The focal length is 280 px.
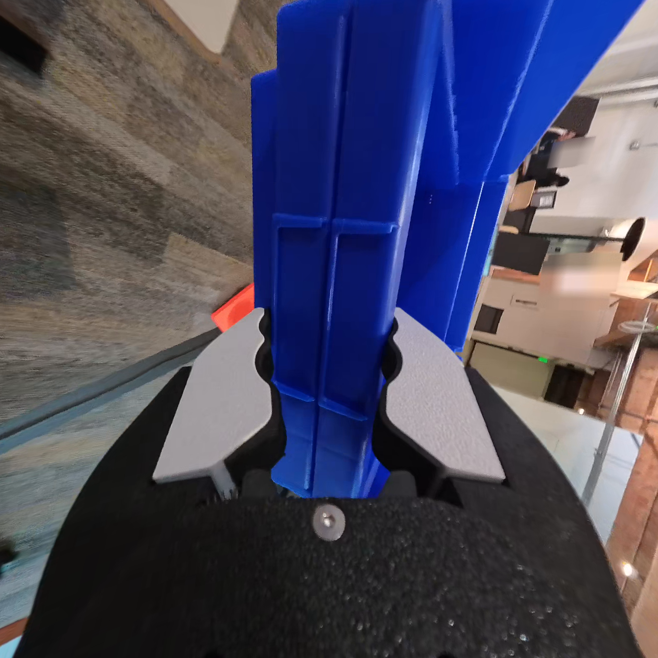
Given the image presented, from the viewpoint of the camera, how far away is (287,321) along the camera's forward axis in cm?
12.1

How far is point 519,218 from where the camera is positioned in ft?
13.60

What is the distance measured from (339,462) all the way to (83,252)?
4.109 feet

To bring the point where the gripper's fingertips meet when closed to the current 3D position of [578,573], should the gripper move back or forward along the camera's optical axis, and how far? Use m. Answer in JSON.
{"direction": "back", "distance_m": 0.097}

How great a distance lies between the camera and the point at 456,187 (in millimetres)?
304

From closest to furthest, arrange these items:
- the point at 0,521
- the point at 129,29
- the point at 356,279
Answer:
1. the point at 356,279
2. the point at 129,29
3. the point at 0,521

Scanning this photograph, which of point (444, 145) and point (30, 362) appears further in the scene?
point (30, 362)

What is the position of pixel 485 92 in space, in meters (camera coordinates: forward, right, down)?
(0.128, 0.072, -0.110)

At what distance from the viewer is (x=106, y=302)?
3.490ft

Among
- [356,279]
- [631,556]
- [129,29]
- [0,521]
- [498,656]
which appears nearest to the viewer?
[498,656]

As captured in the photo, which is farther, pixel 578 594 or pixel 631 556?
pixel 631 556

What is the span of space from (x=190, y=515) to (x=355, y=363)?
0.07 meters

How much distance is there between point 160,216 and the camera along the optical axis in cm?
113.5

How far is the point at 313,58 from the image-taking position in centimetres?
8.6

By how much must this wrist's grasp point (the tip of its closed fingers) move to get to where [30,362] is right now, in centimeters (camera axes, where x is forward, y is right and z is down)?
(79.4, -101.4, 12.2)

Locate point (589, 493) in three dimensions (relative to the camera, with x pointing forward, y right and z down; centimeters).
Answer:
(457.3, 432.3, 272.2)

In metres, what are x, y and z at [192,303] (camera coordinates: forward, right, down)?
(1.345, -0.664, -0.123)

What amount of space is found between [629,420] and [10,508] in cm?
745.6

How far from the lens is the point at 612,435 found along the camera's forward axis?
4582mm

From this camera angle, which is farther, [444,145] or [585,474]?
[585,474]

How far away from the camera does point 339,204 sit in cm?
9.6

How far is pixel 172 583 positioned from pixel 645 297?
5140 millimetres

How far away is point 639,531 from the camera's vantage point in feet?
12.89

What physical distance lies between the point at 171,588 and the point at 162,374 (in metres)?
1.50

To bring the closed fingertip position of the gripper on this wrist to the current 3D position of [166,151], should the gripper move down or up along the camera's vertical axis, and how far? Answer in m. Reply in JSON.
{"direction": "up", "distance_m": 0.693}

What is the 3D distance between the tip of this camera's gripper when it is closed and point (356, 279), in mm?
44

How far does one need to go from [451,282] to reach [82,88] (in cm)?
127.5
